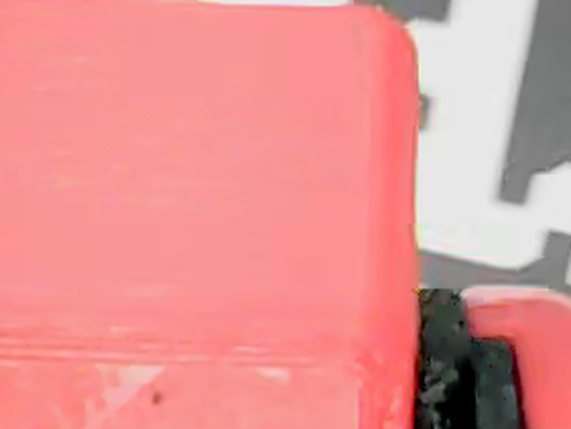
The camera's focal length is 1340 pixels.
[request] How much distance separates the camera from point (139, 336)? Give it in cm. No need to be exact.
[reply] 9 centimetres
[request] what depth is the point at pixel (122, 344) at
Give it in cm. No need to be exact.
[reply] 9 centimetres
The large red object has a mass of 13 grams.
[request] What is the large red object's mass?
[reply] The large red object has a mass of 13 grams.
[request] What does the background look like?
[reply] It is a white surface with grey, angular shapes on it.
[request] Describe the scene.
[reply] A pinkish-red block-like object with a rounded corner fills much of the view. To its lower right are a dark, rough-looking piece and another red object that is partly cut off. Behind them is a white area with grey angular shapes.
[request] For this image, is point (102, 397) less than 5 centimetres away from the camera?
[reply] no
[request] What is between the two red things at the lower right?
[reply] A dark, rough-looking piece
